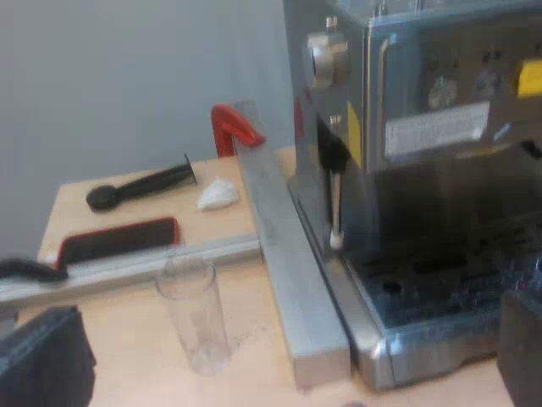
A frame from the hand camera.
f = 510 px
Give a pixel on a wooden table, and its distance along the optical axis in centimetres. (127, 331), 56 centimetres
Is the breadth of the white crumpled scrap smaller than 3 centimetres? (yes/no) No.
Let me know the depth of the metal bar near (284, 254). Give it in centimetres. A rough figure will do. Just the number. 55
